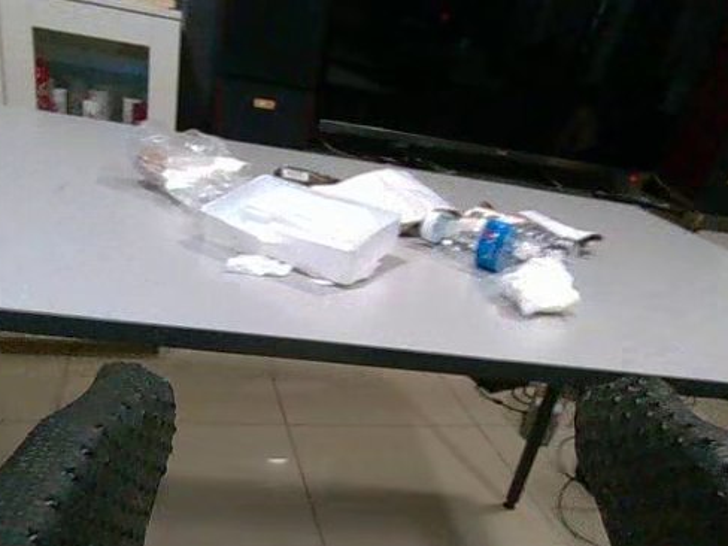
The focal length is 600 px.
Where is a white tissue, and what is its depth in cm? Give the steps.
Location: (539, 287)
Opposite edges: (525, 262), (550, 312)
Size in the image = √((550 − 525)² + (312 − 262)²) = 56 px
Real size ≈ 4.7 cm
Depth = focal length × real size ÷ size in the image = 600 × 4.7 ÷ 56 = 50.4 cm
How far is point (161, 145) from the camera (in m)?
0.616
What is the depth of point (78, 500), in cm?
6.5
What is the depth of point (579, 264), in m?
0.662
